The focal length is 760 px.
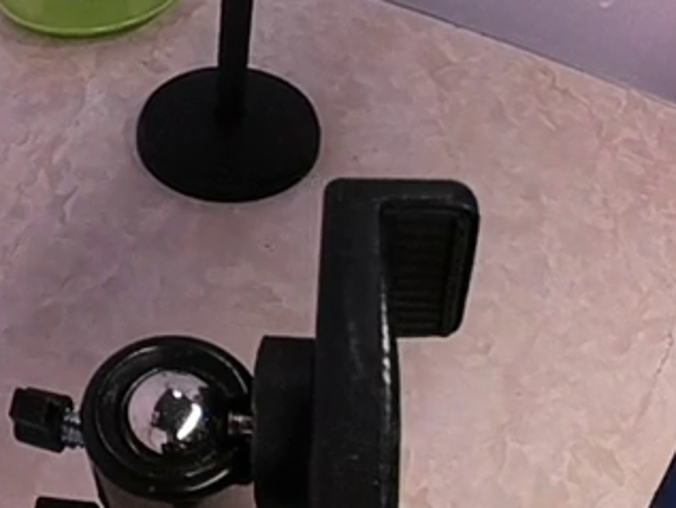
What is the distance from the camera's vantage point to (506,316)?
393 mm

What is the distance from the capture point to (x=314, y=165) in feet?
1.49

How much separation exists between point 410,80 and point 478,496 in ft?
1.01

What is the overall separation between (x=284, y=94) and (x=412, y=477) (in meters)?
0.25

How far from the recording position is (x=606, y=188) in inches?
18.73

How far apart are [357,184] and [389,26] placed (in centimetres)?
48.6

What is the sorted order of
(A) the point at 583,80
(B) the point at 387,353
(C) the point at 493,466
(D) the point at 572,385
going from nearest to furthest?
(B) the point at 387,353
(C) the point at 493,466
(D) the point at 572,385
(A) the point at 583,80

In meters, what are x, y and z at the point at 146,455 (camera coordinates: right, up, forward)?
(-0.026, -0.027, 0.098)

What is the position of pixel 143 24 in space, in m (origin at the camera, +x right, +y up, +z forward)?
(-0.145, 0.167, 0.527)

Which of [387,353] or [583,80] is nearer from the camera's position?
[387,353]

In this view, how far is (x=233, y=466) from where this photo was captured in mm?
101

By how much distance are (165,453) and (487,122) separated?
44.0cm

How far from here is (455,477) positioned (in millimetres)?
329

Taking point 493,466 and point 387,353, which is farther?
point 493,466

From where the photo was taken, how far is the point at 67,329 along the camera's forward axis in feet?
1.16

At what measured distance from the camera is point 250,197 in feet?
1.40

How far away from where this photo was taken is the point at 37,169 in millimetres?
419

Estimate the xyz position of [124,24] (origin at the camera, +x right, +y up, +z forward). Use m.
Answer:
(-0.153, 0.159, 0.502)

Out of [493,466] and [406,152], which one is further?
[406,152]

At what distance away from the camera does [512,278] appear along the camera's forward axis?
0.41 meters

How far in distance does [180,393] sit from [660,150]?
1.618ft

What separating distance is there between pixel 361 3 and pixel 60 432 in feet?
1.77

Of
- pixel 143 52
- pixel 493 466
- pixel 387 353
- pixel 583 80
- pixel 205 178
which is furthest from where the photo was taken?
pixel 583 80
